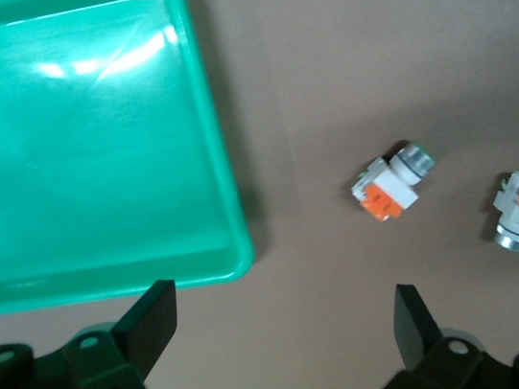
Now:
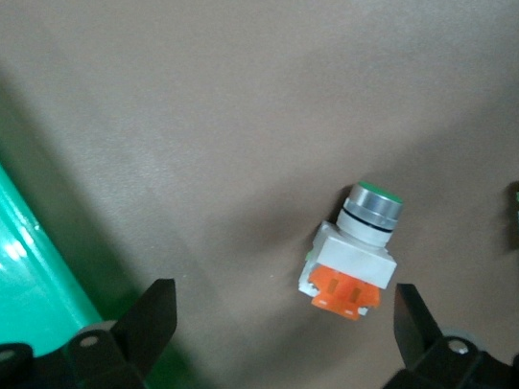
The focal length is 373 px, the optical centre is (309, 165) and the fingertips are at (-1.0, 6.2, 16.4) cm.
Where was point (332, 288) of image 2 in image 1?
[375, 199]
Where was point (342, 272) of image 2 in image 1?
[385, 192]
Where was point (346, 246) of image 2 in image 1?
[393, 178]
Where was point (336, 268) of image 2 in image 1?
[382, 188]
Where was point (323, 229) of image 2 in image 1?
[380, 162]
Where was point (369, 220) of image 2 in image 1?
[412, 167]
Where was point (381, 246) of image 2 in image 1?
[412, 184]
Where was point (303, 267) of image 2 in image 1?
[357, 181]
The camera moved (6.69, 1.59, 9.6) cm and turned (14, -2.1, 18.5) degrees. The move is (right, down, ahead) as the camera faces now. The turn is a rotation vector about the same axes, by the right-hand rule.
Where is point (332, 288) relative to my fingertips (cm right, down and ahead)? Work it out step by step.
Same point in image 1: (375, 199)
Lens distortion: small
Without the rotation = (375, 199) rotated by (-14, 2.1, -18.5) degrees = (415, 267)
Shift in x = 415 - 332 = 83 px
Pixels from centre = 415 - 309 = 106 px
Depth = (focal length · move right - pixels from centre · move ahead) / shift = (373 · 6.69 - 106 · 9.6) / 83 = (2495.37 - 1017.6) / 83 = 1477.77 / 83 = 17.8 cm
Right of the camera = (x - centre x) · depth / focal length = (332 - 309) · 17.8 / 373 = 1.1 cm
Down from the camera = (y - centre y) · depth / focal length = (288 - 165) · 17.8 / 373 = 5.9 cm
From the fingertips = (right, down, depth) - fingertips = (1.1, 5.9, 17.8) - (-1.0, 6.2, 16.4) = (2.1, -0.3, 1.4) cm
Would the fingertips close on that exact spot? maybe
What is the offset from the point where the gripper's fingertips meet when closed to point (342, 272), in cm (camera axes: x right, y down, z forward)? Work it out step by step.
Same point in image 1: (385, 192)
Lens distortion: small
Without the rotation = (385, 192) rotated by (-14, 2.1, -18.5) degrees = (423, 256)
Shift in x = 423 - 342 = 81 px
Pixels from centre = 423 - 309 = 114 px
Depth = (focal length · move right - pixels from centre · move ahead) / shift = (373 · 6.69 - 114 · 9.6) / 81 = (2495.37 - 1094.4) / 81 = 1400.97 / 81 = 17.3 cm
Right of the camera = (x - centre x) · depth / focal length = (342 - 309) · 17.3 / 373 = 1.5 cm
Down from the camera = (y - centre y) · depth / focal length = (272 - 165) · 17.3 / 373 = 5.0 cm
From the fingertips = (right, down, depth) - fingertips = (1.5, 5.0, 17.3) - (-1.0, 6.2, 16.4) = (2.5, -1.2, 0.9) cm
Would the fingertips close on that exact spot? maybe
